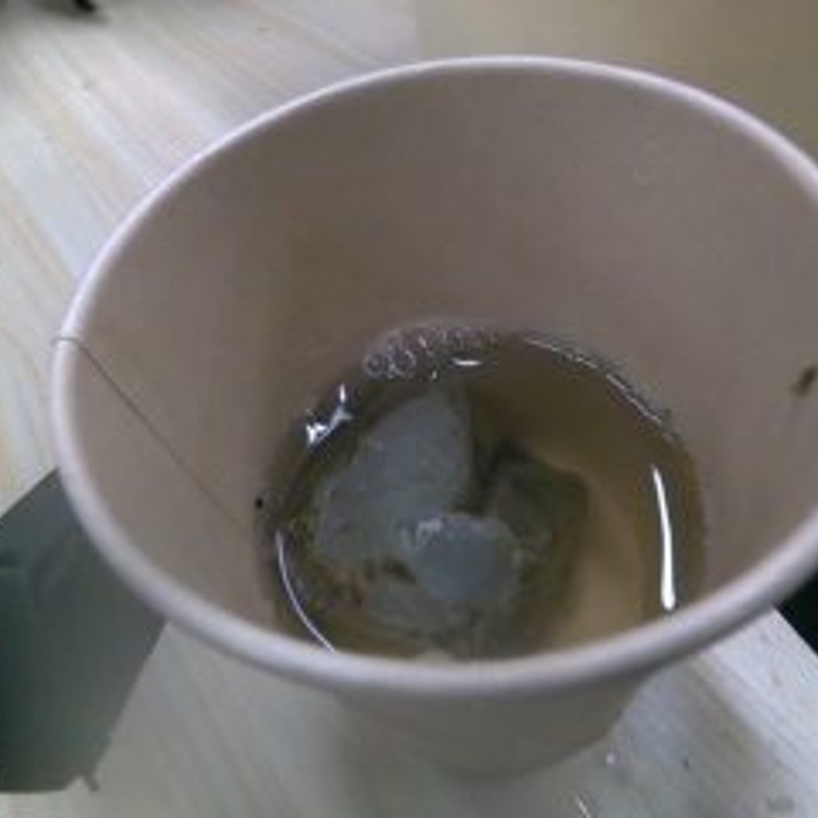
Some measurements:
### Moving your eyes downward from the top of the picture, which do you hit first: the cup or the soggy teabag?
the cup

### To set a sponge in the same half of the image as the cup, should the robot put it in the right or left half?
right

